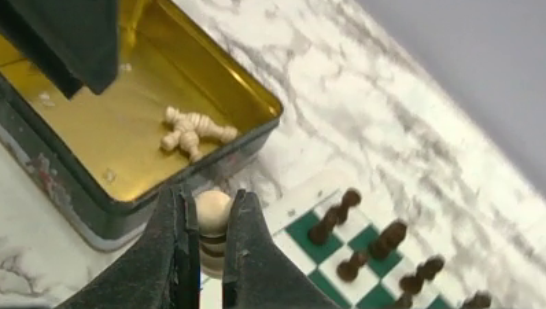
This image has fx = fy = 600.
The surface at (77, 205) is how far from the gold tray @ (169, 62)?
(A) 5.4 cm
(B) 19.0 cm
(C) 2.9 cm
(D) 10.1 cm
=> (B) 19.0 cm
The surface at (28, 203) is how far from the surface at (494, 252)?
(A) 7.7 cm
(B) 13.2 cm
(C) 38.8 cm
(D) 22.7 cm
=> (C) 38.8 cm
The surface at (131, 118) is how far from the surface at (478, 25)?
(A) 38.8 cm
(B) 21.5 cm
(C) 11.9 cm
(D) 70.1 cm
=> (A) 38.8 cm
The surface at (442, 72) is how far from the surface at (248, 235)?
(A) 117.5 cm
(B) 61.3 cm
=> (B) 61.3 cm
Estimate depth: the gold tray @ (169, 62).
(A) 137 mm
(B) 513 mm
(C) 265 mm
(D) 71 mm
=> (B) 513 mm
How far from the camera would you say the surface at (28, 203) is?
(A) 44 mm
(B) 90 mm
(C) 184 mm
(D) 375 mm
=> (D) 375 mm
